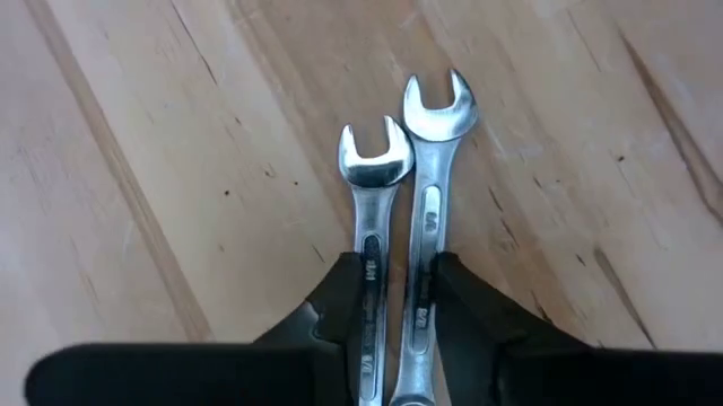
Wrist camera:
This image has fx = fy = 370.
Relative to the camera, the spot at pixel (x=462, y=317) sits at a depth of seven centimetres.
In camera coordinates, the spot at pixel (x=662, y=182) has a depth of nine centimetres.
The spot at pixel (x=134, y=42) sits nine centimetres from the camera.
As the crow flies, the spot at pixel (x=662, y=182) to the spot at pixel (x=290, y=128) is ten centimetres.
